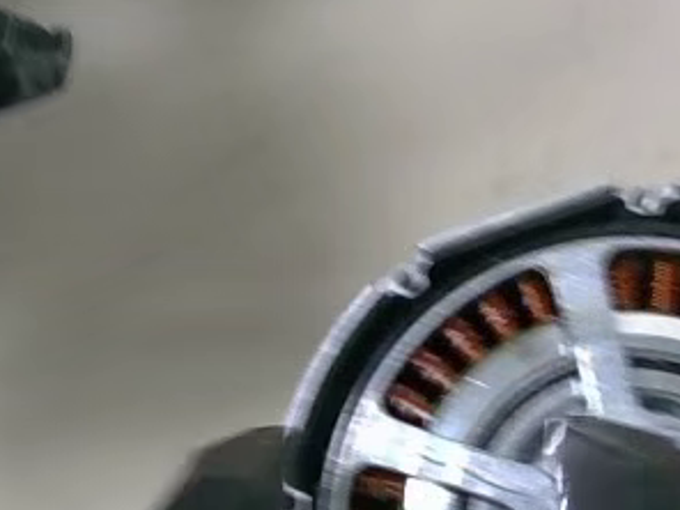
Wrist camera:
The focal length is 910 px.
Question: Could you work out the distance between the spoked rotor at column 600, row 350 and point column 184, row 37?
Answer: Around 10.2 centimetres, point to point.

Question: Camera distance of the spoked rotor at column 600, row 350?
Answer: I'd estimate 10.1 centimetres.

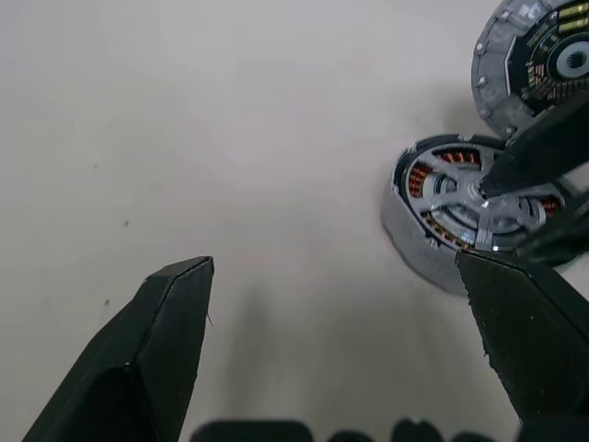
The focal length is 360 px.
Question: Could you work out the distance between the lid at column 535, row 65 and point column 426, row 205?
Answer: Around 7.8 centimetres, point to point.

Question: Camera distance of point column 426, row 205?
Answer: I'd estimate 15.5 centimetres.

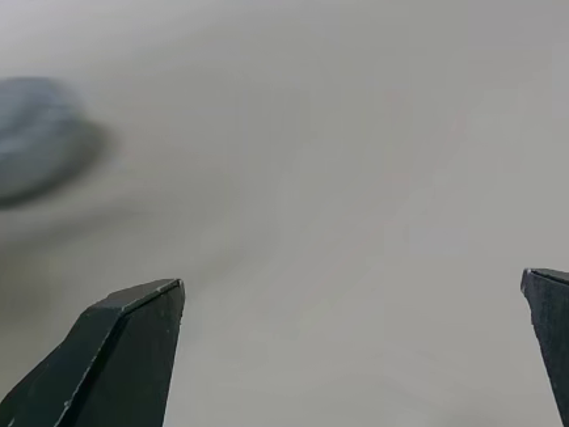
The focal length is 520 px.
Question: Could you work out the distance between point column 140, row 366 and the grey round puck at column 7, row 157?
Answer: Around 24.1 centimetres, point to point.

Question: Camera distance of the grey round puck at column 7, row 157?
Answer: I'd estimate 27.7 centimetres.

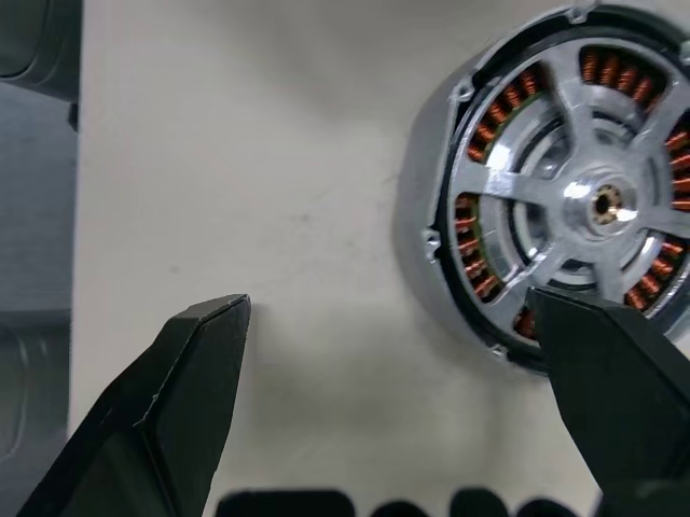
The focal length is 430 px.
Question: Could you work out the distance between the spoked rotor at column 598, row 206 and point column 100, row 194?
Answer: Around 12.5 centimetres, point to point.

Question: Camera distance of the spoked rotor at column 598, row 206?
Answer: I'd estimate 10.5 centimetres.

